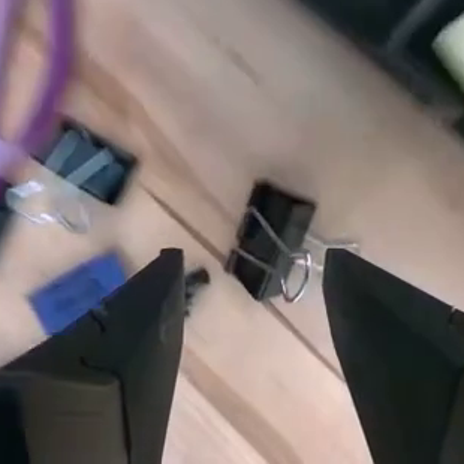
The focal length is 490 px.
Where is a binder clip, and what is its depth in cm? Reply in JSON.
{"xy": [271, 252], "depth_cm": 15.6}
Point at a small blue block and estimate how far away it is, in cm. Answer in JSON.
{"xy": [75, 292], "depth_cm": 18.9}
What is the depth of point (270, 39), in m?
0.155
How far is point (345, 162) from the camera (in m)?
0.153
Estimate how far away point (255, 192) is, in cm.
16.0
